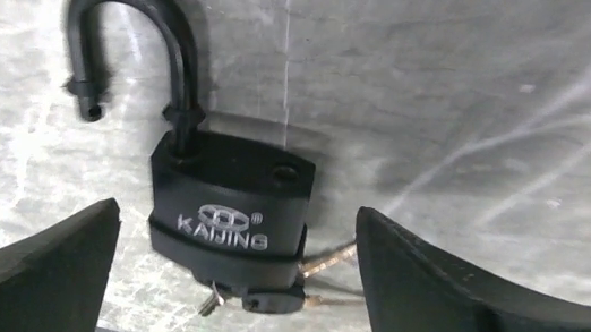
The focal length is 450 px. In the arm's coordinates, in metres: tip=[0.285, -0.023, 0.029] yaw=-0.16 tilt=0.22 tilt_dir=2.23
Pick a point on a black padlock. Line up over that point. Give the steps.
Black padlock: at (230, 193)
Where the gripper would land: (238, 214)
Error right in the picture ≈ -0.001 m
Error up in the picture ≈ 0.014 m
Picture right, in the arm's axes = (cos(yaw), sin(yaw)) = (cos(-0.16), sin(-0.16)) = (0.987, -0.159)
Picture up, in the arm's axes = (-sin(yaw), cos(yaw)) = (0.159, 0.987)
Move = error right · picture right + error up · picture up = -0.001 · (0.987, -0.159) + 0.014 · (0.159, 0.987) = (0.001, 0.014) m
New position = tip + move = (0.285, -0.023) + (0.001, 0.014) = (0.286, -0.009) m
Distance to move = √(0.001² + 0.014²) = 0.014 m
Lined up to begin with (within 0.02 m)? 0.014 < 0.02, so yes
